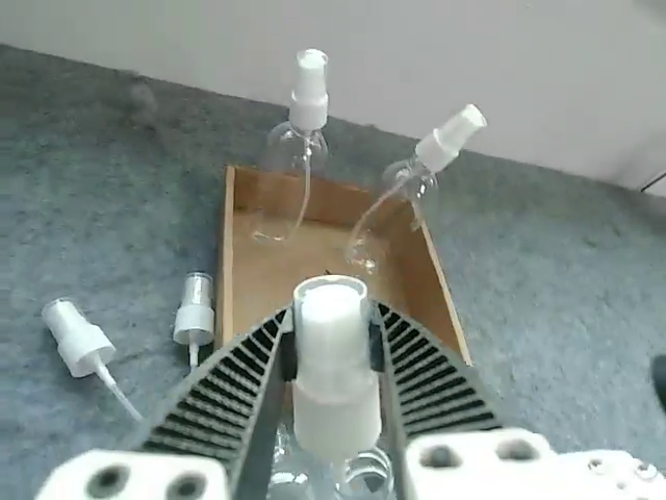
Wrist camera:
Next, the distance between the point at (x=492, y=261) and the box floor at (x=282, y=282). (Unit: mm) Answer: 205
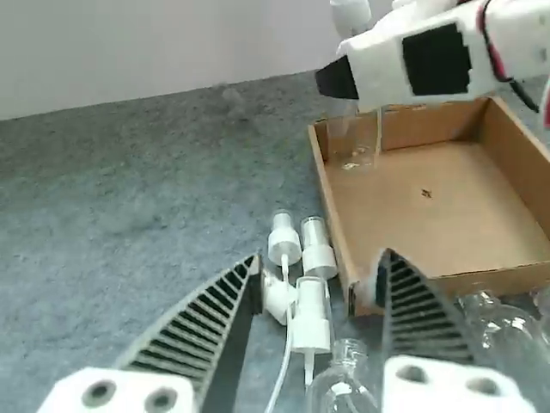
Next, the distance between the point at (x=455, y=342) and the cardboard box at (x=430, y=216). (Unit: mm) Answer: 215
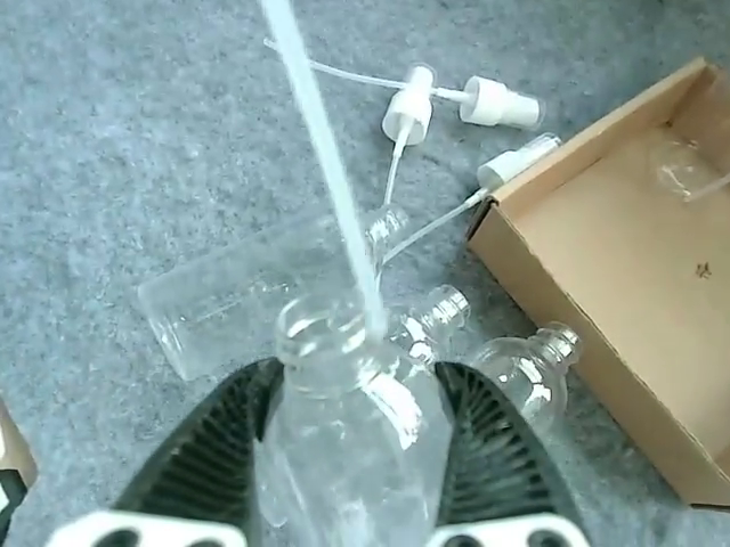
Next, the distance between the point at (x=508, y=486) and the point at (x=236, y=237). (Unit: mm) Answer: 183
